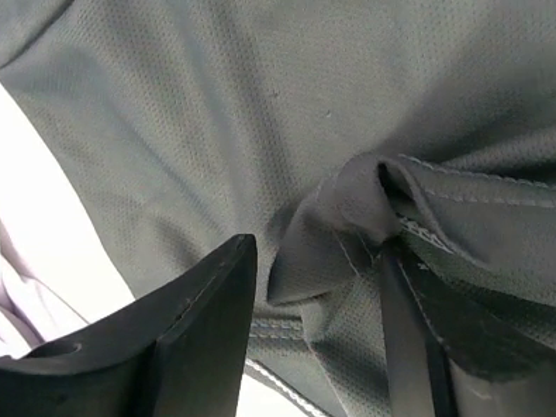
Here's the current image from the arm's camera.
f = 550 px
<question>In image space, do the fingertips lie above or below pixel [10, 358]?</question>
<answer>In the image, the fingertips are above pixel [10, 358].</answer>
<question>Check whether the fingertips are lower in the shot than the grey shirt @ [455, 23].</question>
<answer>Yes.</answer>
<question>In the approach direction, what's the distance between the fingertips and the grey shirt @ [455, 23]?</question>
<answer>The grey shirt @ [455, 23]: 2.0 cm.</answer>
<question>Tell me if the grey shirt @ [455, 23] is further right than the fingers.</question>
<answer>yes</answer>
